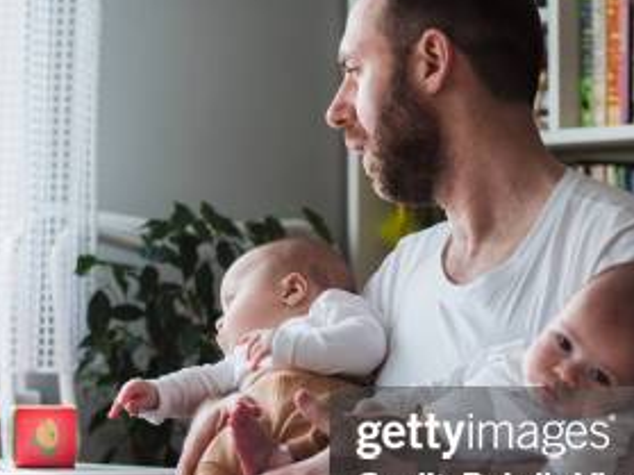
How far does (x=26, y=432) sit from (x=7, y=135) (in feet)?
2.56

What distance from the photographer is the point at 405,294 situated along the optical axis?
1.75 meters

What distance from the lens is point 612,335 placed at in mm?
1433

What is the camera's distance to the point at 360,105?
1709 millimetres

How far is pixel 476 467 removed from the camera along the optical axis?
1.51 metres

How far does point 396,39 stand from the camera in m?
1.69

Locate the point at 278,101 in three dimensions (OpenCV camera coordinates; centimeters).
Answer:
(-7, -24, 370)

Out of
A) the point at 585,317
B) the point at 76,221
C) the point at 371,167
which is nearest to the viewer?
the point at 585,317

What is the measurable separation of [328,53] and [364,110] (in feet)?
6.79

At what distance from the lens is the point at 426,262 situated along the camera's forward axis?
175 centimetres

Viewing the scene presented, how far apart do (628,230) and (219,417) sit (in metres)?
0.40

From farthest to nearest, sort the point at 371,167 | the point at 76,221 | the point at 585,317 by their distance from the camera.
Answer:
the point at 76,221 > the point at 371,167 > the point at 585,317

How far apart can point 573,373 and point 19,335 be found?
188cm

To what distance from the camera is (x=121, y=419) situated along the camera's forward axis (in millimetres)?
3356

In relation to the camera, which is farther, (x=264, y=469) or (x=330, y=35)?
(x=330, y=35)

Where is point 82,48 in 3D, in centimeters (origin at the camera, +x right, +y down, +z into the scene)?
(-37, -30, 331)

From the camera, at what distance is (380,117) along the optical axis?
1691mm

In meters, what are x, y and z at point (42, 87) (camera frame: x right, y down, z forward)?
(-0.43, -0.24, 3.26)

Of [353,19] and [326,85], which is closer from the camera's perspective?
[353,19]

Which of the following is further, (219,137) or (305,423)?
(219,137)

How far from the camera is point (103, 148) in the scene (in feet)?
11.3

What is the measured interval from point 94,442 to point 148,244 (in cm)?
34

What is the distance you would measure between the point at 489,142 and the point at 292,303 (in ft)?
1.08
